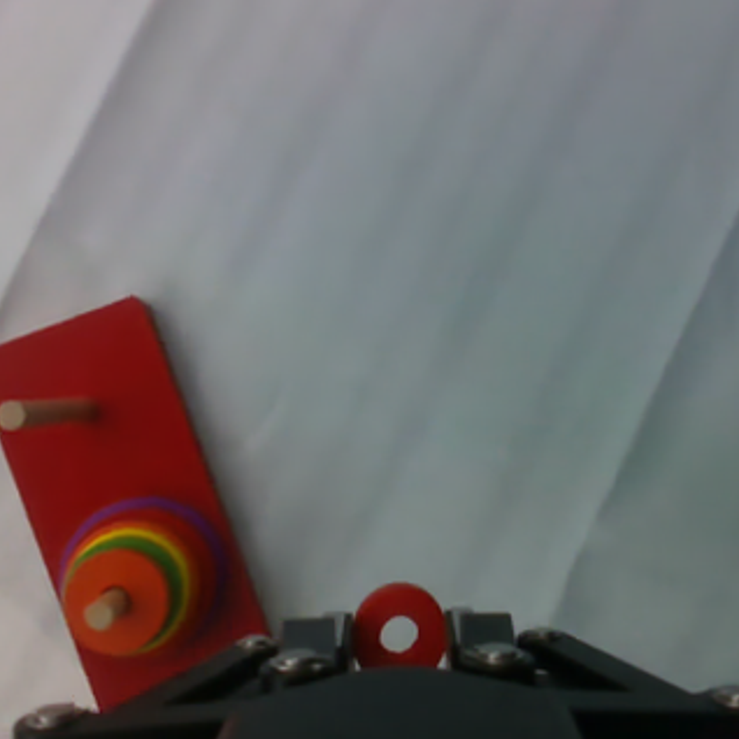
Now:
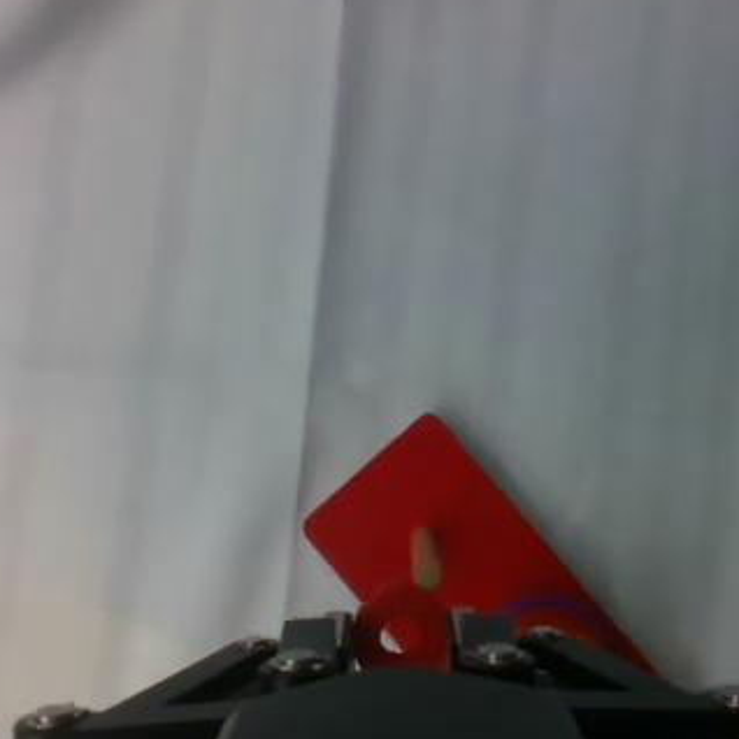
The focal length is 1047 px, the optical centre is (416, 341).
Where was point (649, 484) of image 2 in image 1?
[329, 438]
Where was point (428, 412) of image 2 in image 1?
[137, 295]
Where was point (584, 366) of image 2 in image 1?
[308, 304]
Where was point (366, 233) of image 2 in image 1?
[143, 106]
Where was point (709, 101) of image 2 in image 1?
[519, 94]
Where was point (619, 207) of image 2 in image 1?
[396, 166]
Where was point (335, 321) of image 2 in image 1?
[83, 179]
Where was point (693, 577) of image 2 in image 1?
[339, 541]
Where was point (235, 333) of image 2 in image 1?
out of view
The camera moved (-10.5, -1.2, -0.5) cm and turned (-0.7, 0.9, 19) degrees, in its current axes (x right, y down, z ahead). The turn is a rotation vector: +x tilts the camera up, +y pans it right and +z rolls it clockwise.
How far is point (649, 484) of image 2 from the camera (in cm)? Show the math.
Same point in image 1: (329, 438)
Lens distortion: small
Without the rotation = (329, 438) rotated by (0.7, -0.9, -19) degrees = (347, 451)
Shift in x = 347 - 649 = -302 px
Pixels from centre = 347 - 416 = -69 px
Depth = (focal length * move right - pixels from centre * move ahead) / shift = (1047 * (-10.5) - (-69) * (-0.5)) / (-302) = (-10993.5 - 34.5) / (-302) = -11028 / (-302) = 36.5 cm
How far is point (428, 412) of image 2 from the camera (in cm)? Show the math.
Same point in image 1: (137, 295)
Lens distortion: small
Without the rotation = (137, 295) rotated by (0.7, -0.9, -19) degrees = (118, 379)
Shift in x = 118 - 428 = -310 px
Pixels from centre = 118 - 416 = -298 px
Depth = (focal length * move right - pixels from centre * move ahead) / shift = (1047 * (-10.5) - (-298) * (-0.5)) / (-310) = (-10993.5 - 149) / (-310) = -11142.5 / (-310) = 35.9 cm
